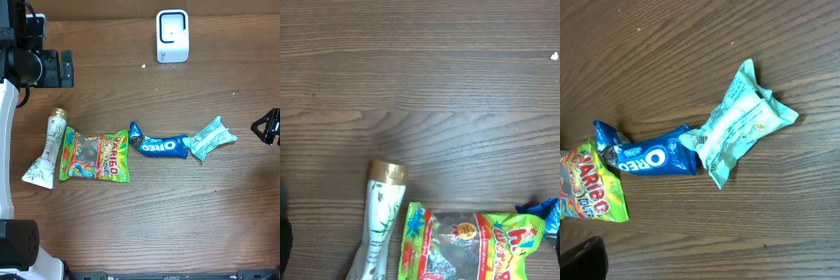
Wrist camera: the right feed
Measured along the approach axis, the fingertips are short of the teal packet at pixel (738, 123) by 18.3 cm.
